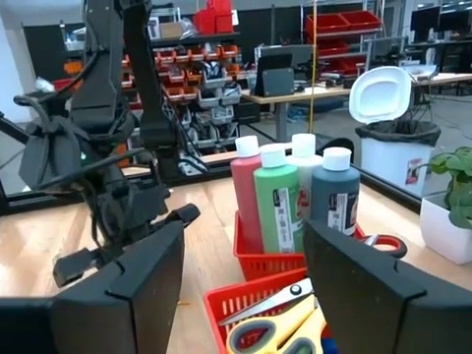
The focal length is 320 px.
To line up with the red tray at 262,265, the gripper must shift right.
From the hand camera's perspective, the red tray at 262,265 is offset from the gripper centerline by 16 cm down.
